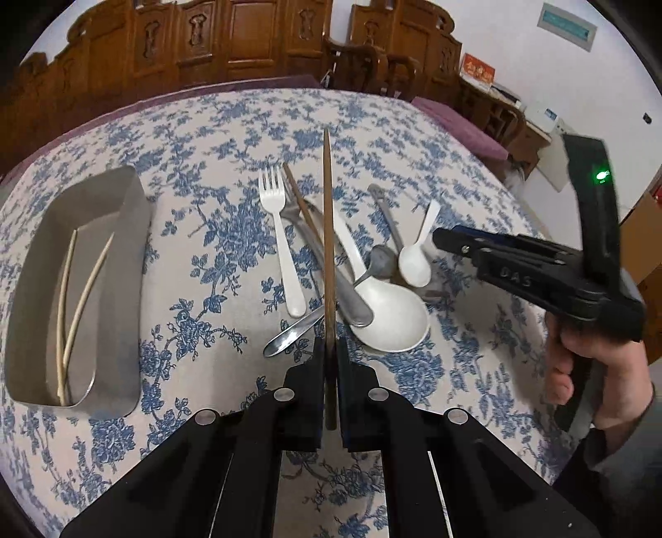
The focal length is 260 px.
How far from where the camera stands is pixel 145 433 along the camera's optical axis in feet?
0.36

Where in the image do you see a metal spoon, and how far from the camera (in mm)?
(290, 337), 168 mm

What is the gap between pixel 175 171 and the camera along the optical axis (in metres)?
0.24

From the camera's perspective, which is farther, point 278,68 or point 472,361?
point 278,68

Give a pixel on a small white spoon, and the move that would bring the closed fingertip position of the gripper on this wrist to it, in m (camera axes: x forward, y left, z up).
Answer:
[416,257], offset (0.089, -0.077, 0.057)

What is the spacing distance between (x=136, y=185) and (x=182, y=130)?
22.1cm

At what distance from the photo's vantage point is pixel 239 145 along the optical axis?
285 millimetres

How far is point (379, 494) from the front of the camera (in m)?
0.12

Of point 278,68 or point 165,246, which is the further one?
point 278,68

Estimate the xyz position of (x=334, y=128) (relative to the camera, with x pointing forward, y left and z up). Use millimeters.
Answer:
(353, -6, 245)

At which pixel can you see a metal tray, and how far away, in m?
(120, 290), 0.127 m

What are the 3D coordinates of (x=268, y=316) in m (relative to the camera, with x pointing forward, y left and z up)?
(0.173, 0.044, -0.025)

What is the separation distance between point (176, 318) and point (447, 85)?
5.410 ft

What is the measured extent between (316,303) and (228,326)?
0.215 feet

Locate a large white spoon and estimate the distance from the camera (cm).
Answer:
(389, 319), 17.9 cm

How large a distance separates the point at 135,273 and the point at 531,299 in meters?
0.27

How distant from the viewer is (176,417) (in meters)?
0.12

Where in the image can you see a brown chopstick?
(327,232)

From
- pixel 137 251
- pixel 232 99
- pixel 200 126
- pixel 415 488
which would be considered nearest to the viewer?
pixel 415 488

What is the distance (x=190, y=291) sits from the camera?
6.75 inches

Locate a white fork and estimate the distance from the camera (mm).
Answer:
(281, 244), 205 mm

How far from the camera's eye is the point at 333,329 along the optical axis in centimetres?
12.6

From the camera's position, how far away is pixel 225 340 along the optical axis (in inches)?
6.24
